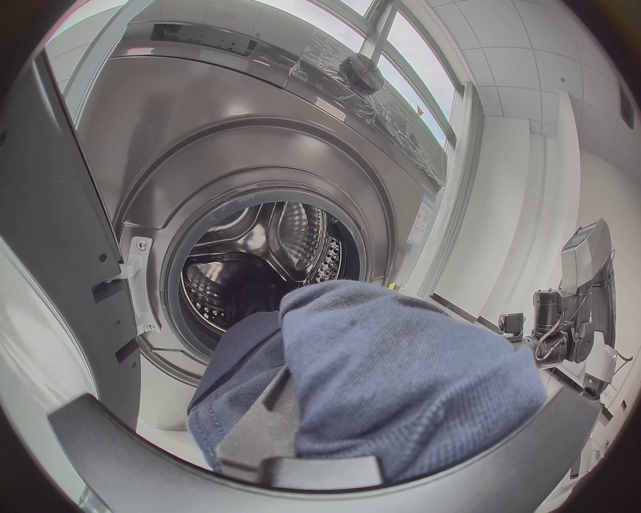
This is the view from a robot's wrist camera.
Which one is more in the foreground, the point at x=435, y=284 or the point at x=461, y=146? The point at x=461, y=146.
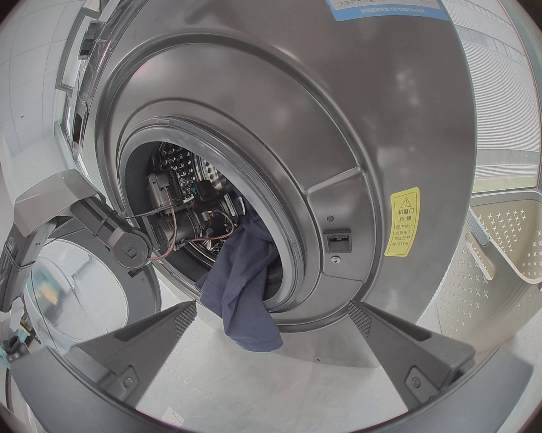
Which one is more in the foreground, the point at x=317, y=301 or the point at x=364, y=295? The point at x=364, y=295.
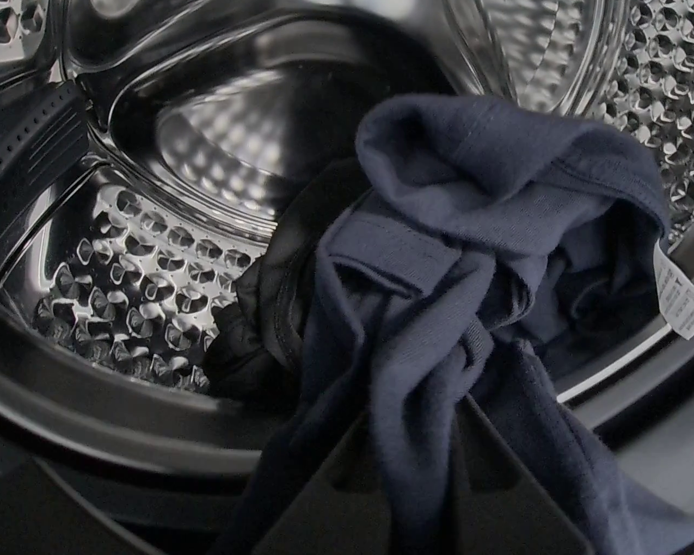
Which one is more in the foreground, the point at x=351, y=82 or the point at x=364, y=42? The point at x=364, y=42.
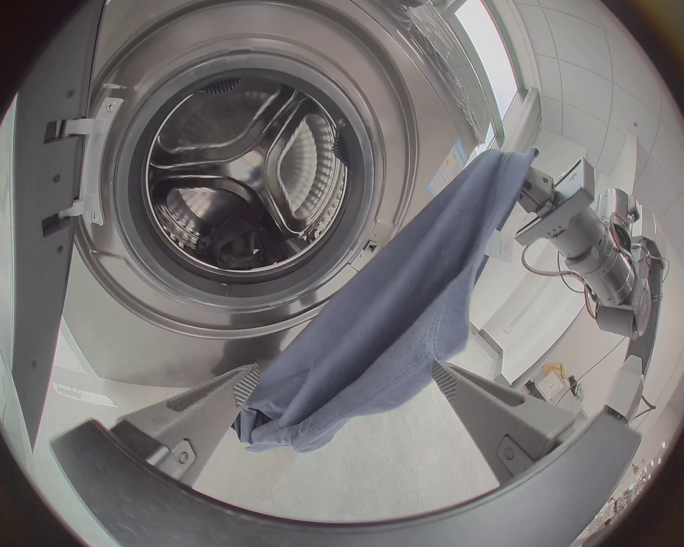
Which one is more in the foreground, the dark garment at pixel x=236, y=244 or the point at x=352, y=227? The point at x=352, y=227.
